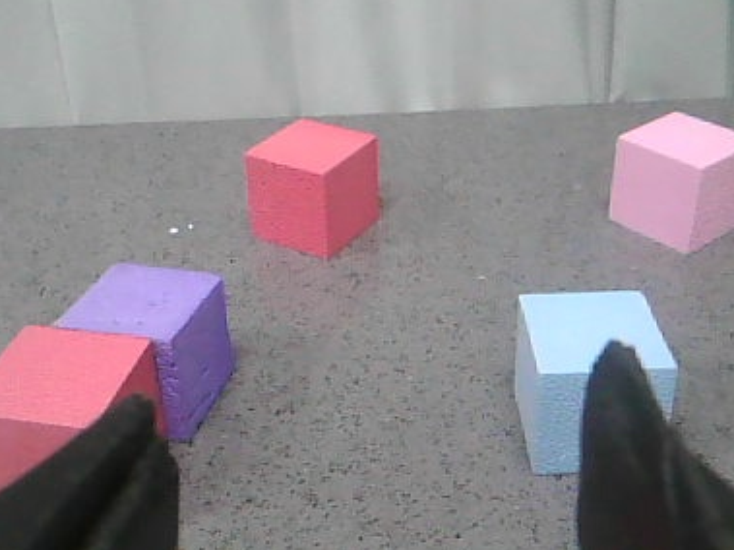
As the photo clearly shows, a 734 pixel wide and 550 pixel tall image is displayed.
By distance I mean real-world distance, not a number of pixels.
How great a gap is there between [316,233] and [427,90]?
25.0 cm

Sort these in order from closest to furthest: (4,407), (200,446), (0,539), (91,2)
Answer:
(0,539) → (4,407) → (200,446) → (91,2)

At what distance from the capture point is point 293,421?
1.543ft

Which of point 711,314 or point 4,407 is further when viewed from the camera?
point 711,314

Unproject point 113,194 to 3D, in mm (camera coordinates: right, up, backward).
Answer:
(-181, 57, -684)

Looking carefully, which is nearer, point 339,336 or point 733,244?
point 339,336

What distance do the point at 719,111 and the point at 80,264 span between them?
509 millimetres

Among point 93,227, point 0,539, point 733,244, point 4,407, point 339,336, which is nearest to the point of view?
point 0,539

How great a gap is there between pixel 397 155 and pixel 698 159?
9.35 inches

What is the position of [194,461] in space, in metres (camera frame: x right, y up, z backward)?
(-0.080, -0.087, -0.450)

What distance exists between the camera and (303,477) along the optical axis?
1.438ft

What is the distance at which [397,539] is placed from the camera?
0.405 metres

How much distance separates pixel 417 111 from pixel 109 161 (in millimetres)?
251

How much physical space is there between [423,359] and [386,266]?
3.85 inches

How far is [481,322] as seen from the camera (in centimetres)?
53.4

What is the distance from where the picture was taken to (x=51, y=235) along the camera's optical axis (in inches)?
25.15

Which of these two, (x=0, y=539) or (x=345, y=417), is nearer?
(x=0, y=539)

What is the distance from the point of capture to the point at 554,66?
77.8 cm

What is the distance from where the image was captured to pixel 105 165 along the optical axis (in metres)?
0.724

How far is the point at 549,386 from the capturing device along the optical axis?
1.325 feet

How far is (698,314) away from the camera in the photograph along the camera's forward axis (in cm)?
53.2

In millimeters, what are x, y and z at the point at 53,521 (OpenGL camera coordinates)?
(-27, -21, -84)

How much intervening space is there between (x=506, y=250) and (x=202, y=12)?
1.066 feet
